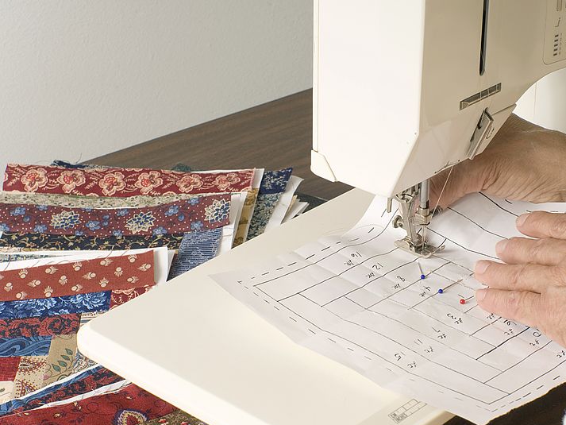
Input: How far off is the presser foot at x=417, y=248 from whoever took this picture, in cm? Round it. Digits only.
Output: 77
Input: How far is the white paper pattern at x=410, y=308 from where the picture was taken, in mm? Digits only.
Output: 710
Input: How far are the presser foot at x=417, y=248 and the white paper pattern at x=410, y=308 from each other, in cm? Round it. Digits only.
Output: 7
